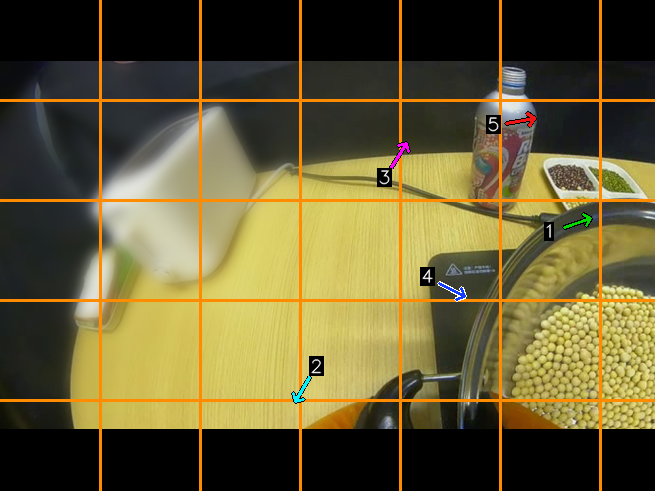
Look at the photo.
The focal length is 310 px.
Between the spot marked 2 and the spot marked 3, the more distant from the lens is the spot marked 3.
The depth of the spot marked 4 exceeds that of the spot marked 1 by 9 cm.
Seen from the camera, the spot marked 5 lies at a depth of 22 cm.
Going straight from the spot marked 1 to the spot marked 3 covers 43 cm.
